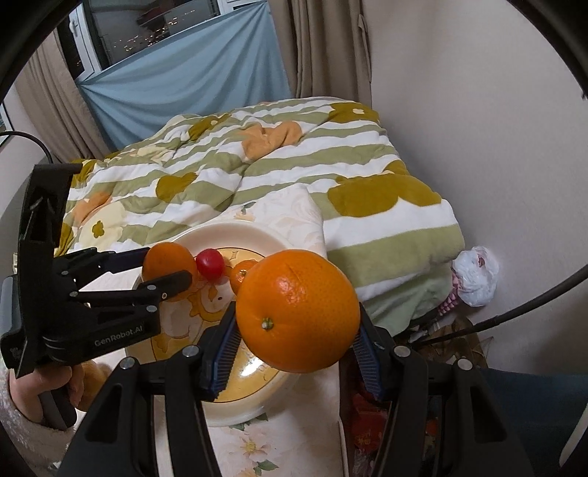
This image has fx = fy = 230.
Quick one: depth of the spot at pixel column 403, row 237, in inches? Around 13.8 inches
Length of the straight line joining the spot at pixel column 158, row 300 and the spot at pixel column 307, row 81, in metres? Around 1.251 metres
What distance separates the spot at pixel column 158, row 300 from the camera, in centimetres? Around 13.3 centimetres
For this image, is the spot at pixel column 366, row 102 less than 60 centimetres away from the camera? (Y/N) N
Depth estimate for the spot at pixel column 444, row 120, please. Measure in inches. Around 19.2 inches
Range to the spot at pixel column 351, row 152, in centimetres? Around 60.1 centimetres
